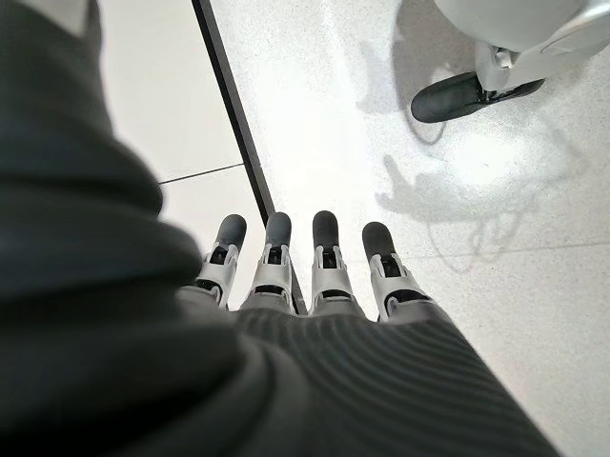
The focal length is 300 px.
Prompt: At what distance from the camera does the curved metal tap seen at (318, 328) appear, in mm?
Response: Not in view.

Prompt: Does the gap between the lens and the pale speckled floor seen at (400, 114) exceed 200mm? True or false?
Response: True.

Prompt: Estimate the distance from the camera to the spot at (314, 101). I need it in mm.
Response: 653

